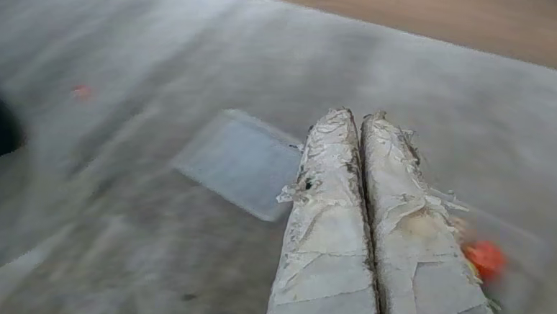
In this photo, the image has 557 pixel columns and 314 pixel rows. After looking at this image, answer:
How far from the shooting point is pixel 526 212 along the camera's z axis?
769mm

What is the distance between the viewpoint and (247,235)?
0.85 metres

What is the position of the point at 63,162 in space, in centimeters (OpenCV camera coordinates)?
(-46.6, 1.2, 104.9)

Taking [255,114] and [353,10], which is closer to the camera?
[255,114]

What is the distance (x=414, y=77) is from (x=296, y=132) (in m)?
0.30

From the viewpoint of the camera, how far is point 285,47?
3.820 ft

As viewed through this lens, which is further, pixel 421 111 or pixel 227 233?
pixel 421 111

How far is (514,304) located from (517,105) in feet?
1.41

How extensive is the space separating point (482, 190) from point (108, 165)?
0.76 m

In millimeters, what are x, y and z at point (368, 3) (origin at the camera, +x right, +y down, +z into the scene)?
(244, -411, 1226)

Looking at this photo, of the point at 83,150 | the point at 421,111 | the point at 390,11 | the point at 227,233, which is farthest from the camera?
the point at 390,11

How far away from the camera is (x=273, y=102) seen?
1048 mm

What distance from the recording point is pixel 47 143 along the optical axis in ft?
3.60

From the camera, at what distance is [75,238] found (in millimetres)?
916

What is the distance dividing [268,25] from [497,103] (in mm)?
617

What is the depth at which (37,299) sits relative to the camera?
849mm

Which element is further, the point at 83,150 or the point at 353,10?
the point at 353,10

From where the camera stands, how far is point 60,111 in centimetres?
116.2

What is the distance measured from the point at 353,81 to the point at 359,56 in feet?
0.28

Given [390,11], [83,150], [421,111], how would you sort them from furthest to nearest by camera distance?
[390,11], [83,150], [421,111]

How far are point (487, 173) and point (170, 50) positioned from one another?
843 mm

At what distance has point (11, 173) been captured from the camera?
1.06 m

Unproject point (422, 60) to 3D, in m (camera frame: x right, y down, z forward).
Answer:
(0.335, -0.224, 1.047)
